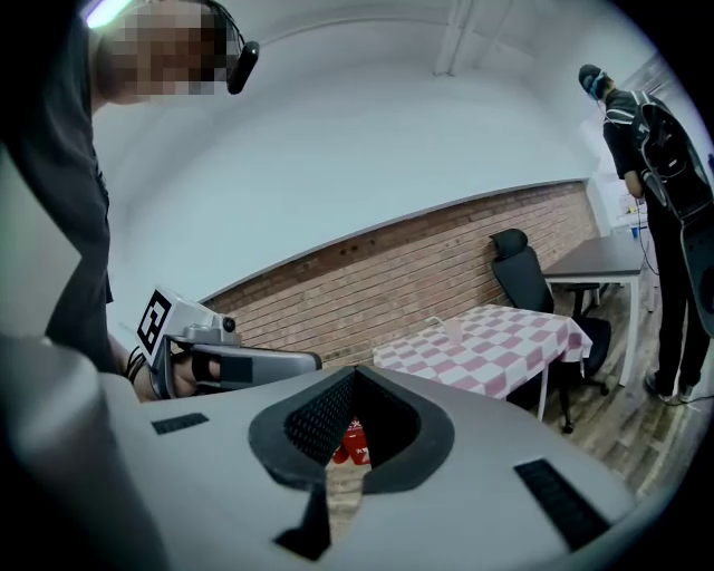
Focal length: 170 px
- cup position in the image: column 453, row 329
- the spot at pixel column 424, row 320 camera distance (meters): 0.995
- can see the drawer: no
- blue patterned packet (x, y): blue patterned packet not visible
